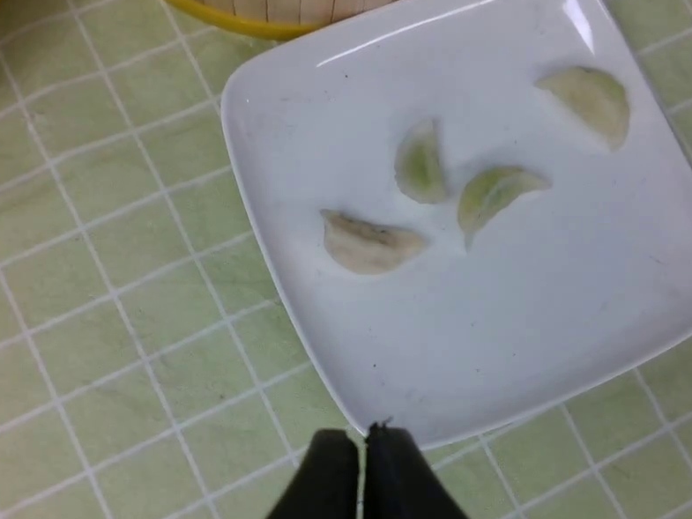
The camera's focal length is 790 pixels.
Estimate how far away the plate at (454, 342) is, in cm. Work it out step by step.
True size ≈ 23.7 cm
Opposite edges: (385, 7), (562, 399)
Size in pixels = √((562 - 385)² + (399 - 7)²) = 430 px
Distance = focal length · true size / size in pixels = 790 · 23.7 / 430 = 43.5 cm
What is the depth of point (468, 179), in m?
0.447
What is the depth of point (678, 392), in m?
0.440
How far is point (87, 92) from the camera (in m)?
0.442
